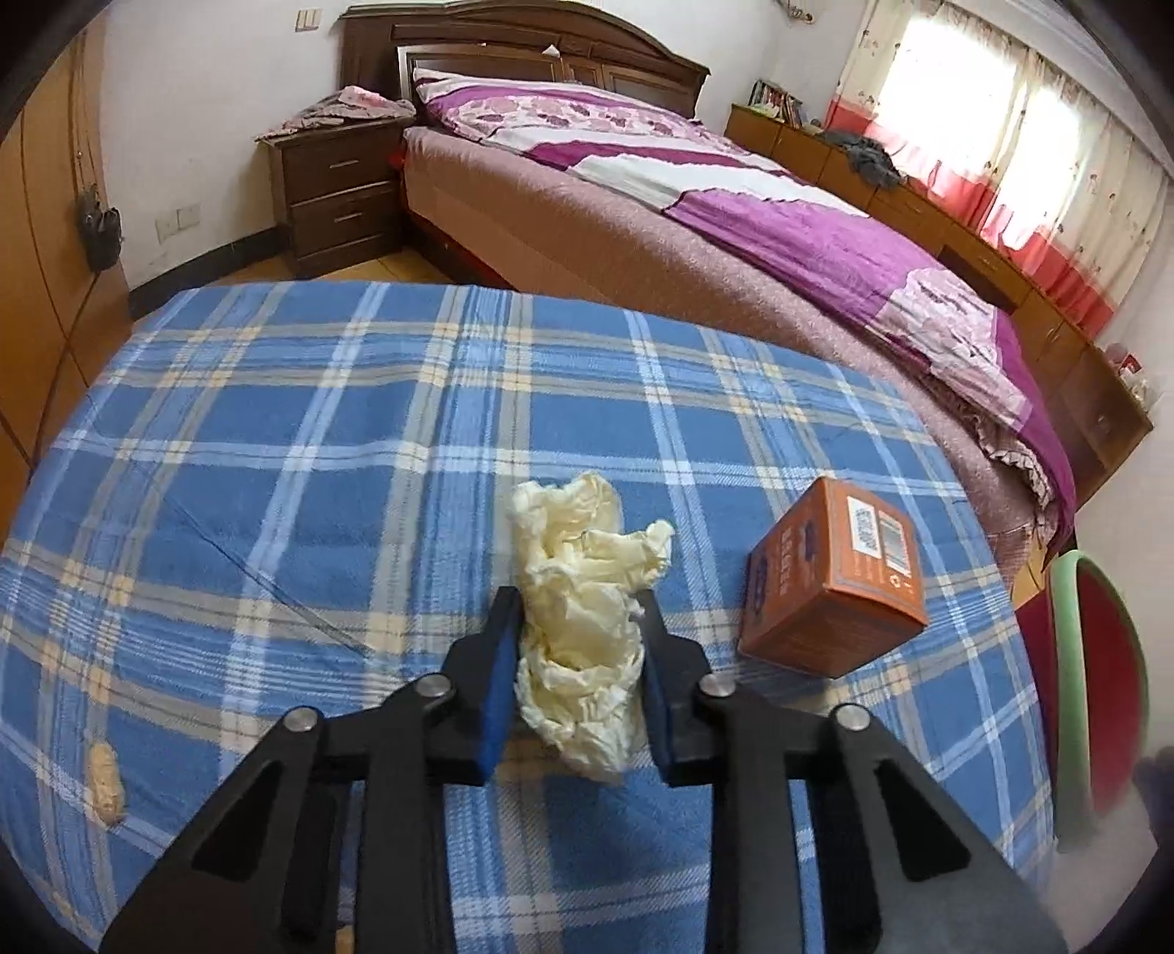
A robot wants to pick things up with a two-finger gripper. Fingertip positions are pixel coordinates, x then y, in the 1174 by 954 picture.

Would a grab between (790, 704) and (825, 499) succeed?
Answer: Yes

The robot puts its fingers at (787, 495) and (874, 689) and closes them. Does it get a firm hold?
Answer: Yes

